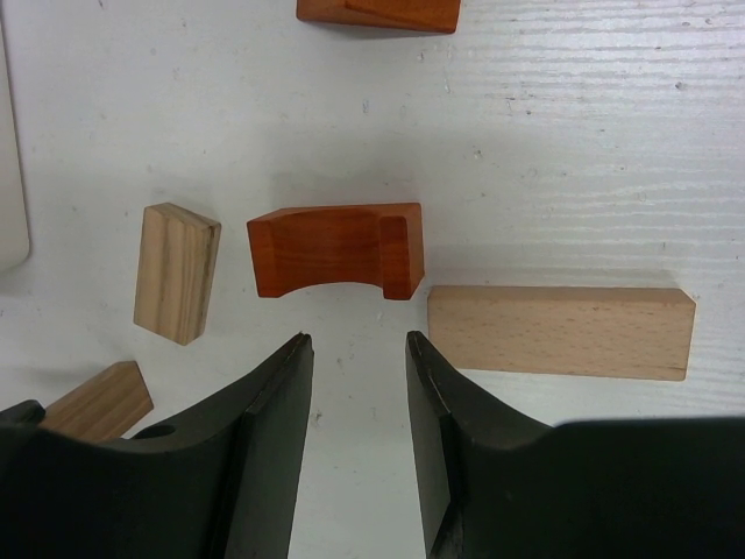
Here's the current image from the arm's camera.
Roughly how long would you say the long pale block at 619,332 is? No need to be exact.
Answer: 89 millimeters.
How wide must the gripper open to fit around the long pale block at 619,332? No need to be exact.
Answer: 31 millimeters.
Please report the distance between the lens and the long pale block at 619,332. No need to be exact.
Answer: 160 millimeters.
